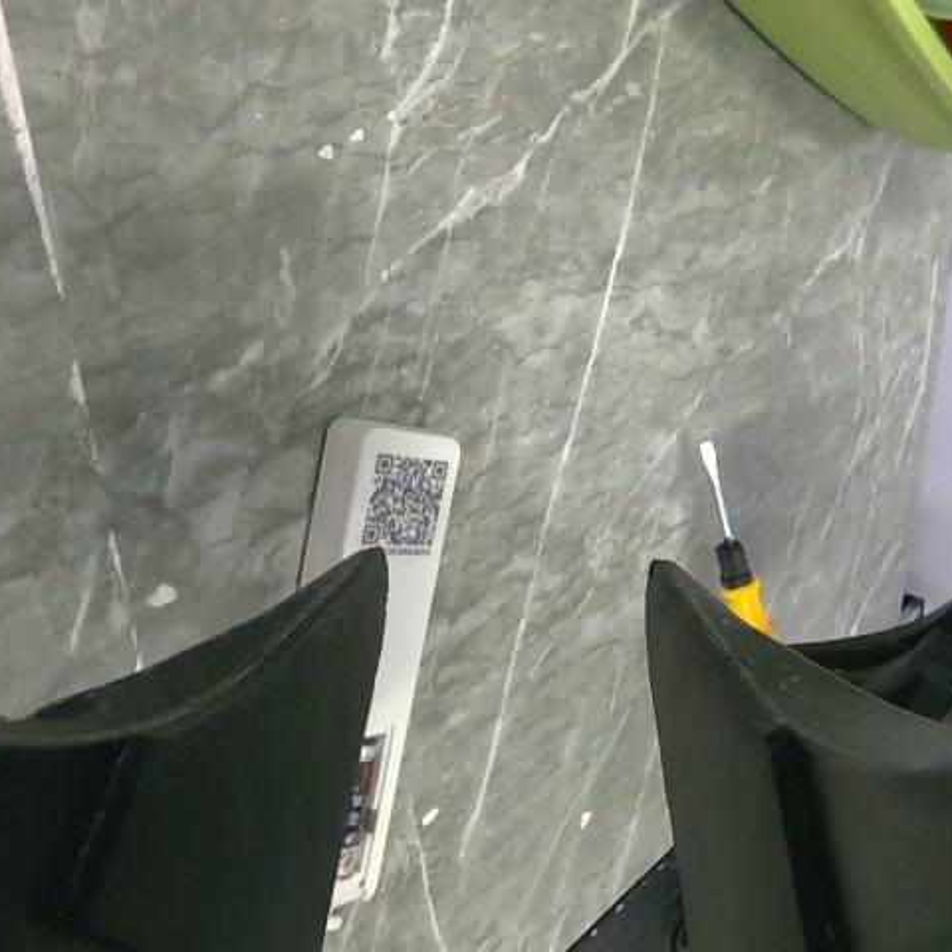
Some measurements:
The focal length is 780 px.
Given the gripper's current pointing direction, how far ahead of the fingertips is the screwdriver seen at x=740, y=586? 10.3 centimetres
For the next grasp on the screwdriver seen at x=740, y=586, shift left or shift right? Right
